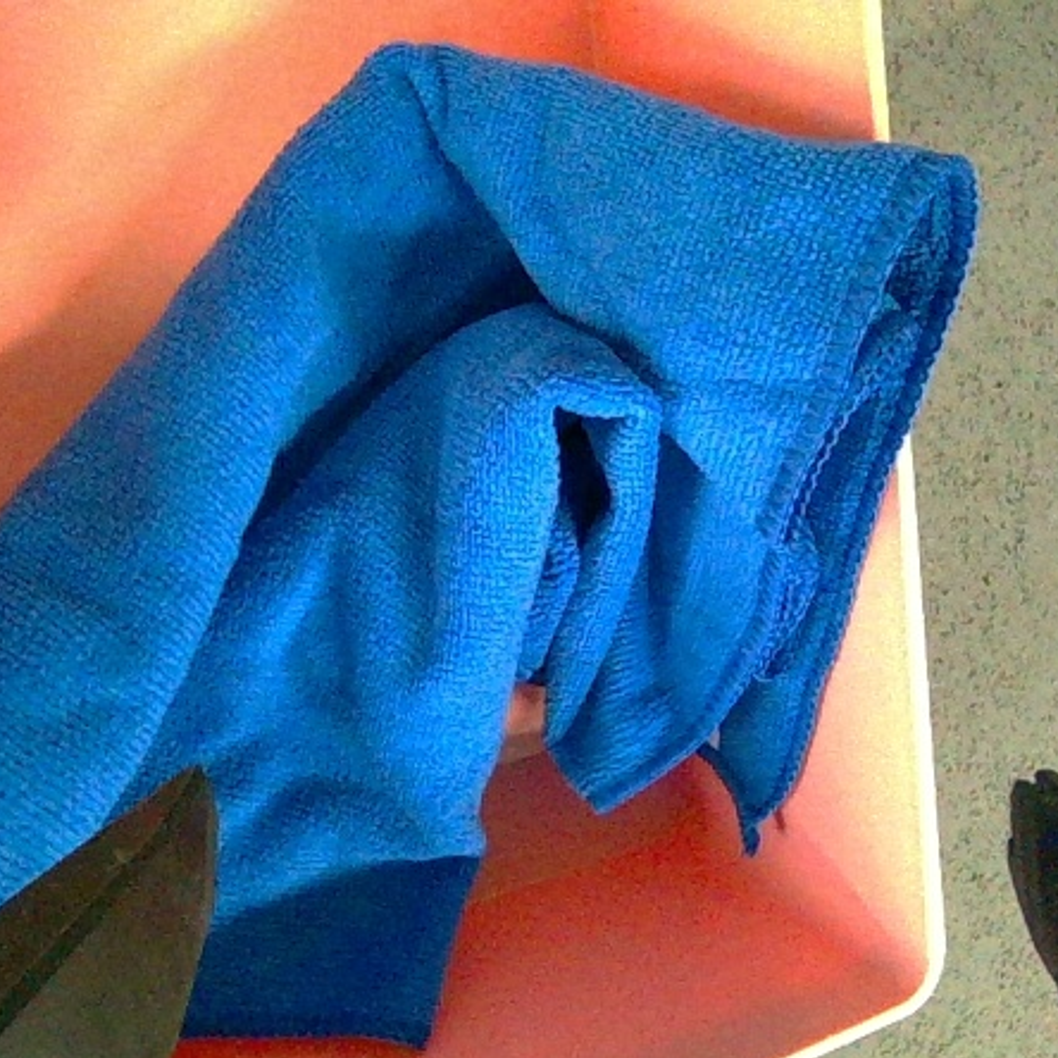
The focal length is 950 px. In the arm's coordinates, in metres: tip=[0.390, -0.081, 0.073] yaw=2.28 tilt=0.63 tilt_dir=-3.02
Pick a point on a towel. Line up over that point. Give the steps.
Towel: pixel (451, 575)
Spot straight below the gripper: (367, 682)
Error right in the image ~ 0.012 m
Error up in the image ~ 0.022 m
Image right, in the arm's axes = (cos(yaw), sin(yaw)) = (cos(2.28), sin(2.28)) = (-0.651, 0.759)
Image up, in the arm's axes = (-sin(yaw), cos(yaw)) = (-0.759, -0.651)
Move = error right * image right + error up * image up = 0.012 * (-0.651, 0.759) + 0.022 * (-0.759, -0.651) = (-0.025, -0.005) m
New position = tip + move = (0.390, -0.081) + (-0.025, -0.005) = (0.365, -0.086) m
Distance to move = sqrt((-0.025)**2 + (-0.005)**2) = 0.025 m
Lined up already (within 0.02 m)? 0.025 >= 0.02, so no
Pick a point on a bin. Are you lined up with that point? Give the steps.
Bin: pixel (711, 956)
Spot straight below the gripper: (367, 682)
Error right in the image ~ 0.085 m
Error up in the image ~ -0.070 m
Image right, in the arm's axes = (cos(yaw), sin(yaw)) = (cos(2.28), sin(2.28)) = (-0.651, 0.759)
Image up, in the arm's axes = (-sin(yaw), cos(yaw)) = (-0.759, -0.651)
Move = error right * image right + error up * image up = 0.085 * (-0.651, 0.759) + (-0.070) * (-0.759, -0.651) = (-0.002, 0.110) m
New position = tip + move = (0.390, -0.081) + (-0.002, 0.110) = (0.388, 0.029) m
Distance to move = sqrt((-0.002)**2 + 0.110**2) = 0.110 m
Lined up (within 0.02 m)? 0.110 >= 0.02, so no
